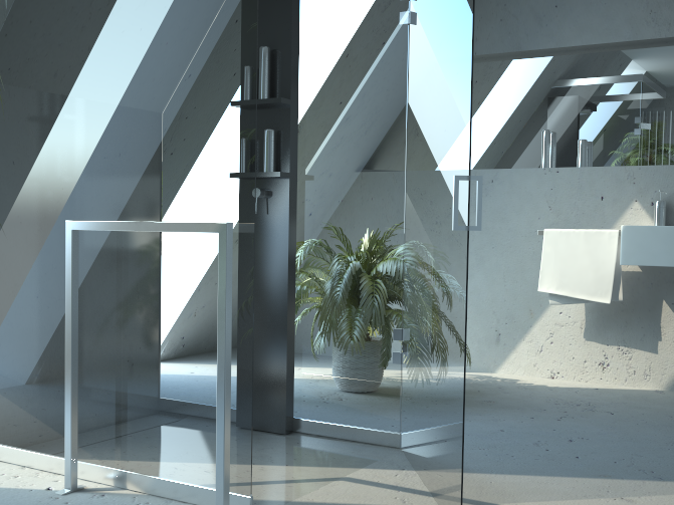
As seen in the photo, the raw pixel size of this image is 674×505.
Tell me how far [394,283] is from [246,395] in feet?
3.43

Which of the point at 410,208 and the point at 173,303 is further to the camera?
the point at 410,208

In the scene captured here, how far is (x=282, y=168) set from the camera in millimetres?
3641

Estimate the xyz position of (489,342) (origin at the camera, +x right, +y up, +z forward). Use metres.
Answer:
(0.92, -0.55, 5.41)

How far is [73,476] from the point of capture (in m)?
2.79

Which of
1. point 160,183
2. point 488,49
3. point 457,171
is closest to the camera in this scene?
point 457,171

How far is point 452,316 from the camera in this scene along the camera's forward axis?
2605 millimetres

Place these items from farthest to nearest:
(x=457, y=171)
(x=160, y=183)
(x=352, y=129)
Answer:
(x=352, y=129)
(x=160, y=183)
(x=457, y=171)

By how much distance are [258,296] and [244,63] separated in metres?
1.35

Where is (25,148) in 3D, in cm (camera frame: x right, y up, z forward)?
(-107, 36, 304)

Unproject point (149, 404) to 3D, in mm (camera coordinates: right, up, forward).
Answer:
(-592, -478, 2779)

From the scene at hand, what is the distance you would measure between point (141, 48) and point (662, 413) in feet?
9.79

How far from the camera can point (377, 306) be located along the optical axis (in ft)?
11.5

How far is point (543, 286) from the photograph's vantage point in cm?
503

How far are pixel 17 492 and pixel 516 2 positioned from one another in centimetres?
395

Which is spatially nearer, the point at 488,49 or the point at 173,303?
the point at 173,303

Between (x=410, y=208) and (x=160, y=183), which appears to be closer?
(x=160, y=183)

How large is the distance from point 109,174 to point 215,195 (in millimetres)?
432

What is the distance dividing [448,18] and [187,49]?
80 centimetres

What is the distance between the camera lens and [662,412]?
431cm

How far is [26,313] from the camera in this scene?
10.0ft

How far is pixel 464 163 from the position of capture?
8.17ft

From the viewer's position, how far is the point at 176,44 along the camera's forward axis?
8.87 feet
